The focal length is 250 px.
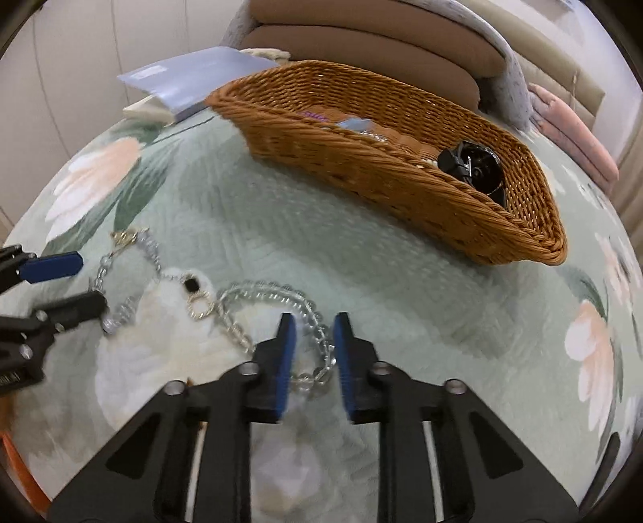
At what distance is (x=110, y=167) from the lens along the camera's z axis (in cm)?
19.5

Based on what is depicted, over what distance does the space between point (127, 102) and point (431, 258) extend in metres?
1.32

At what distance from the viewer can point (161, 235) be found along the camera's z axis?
0.15m

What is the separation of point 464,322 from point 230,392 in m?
0.14

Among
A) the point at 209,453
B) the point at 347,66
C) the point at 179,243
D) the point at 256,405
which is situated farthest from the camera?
the point at 347,66

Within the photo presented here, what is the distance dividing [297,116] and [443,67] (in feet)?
1.70

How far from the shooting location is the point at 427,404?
0.205 ft

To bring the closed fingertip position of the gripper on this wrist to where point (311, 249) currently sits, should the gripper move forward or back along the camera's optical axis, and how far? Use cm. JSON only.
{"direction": "forward", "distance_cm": 2.5}

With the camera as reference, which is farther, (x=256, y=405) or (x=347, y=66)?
(x=347, y=66)

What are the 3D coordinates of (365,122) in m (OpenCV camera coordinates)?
(0.049, -0.126, 0.203)

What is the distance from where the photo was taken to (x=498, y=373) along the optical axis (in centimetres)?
11.3

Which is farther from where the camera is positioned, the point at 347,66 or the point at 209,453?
the point at 347,66

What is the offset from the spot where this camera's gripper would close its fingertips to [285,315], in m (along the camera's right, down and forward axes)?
(-0.015, -0.009, -0.012)

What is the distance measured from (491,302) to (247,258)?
0.559 ft

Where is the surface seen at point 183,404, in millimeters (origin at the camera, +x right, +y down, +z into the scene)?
(-40, 45, 59)

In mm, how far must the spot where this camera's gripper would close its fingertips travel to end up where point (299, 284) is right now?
25

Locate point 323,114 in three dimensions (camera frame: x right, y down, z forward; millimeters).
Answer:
(11, -161, 246)

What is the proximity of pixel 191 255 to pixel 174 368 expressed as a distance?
71 mm

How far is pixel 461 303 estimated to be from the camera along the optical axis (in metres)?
0.14

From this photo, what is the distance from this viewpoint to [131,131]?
0.799 ft

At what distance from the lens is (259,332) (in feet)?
0.40

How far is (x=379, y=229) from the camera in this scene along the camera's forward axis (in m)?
0.17

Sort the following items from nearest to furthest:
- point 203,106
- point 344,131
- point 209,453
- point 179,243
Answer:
point 209,453 < point 344,131 < point 179,243 < point 203,106

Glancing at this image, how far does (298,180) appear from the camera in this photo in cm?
18.9

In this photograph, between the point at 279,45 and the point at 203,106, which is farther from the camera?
the point at 279,45

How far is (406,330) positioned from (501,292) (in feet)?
0.31

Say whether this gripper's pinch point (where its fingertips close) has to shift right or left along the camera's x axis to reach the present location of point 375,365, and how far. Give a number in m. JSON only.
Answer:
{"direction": "right", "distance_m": 0.021}
